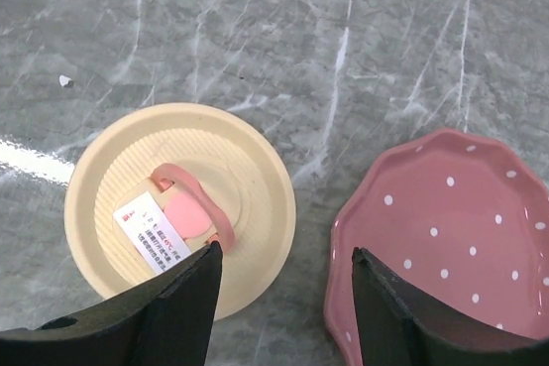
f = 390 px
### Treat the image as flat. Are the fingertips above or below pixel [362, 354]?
Above.

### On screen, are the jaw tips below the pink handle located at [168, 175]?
Yes.

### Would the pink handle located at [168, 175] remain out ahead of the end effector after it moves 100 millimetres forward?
No.

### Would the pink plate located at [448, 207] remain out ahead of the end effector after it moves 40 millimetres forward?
Yes.

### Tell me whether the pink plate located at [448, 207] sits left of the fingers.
No.

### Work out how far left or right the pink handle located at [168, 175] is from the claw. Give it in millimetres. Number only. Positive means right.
-56

